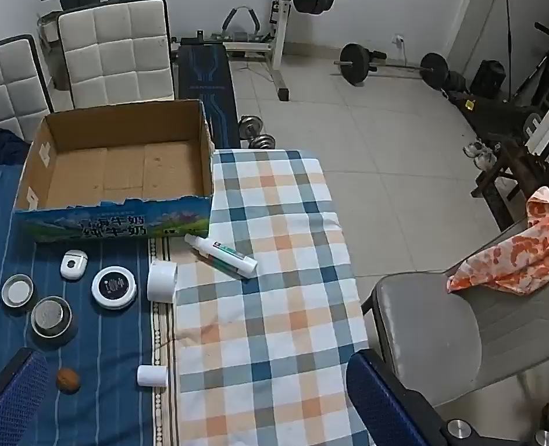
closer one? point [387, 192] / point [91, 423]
point [91, 423]
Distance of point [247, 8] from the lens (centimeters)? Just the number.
195.2
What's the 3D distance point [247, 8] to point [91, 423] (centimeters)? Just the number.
224.8
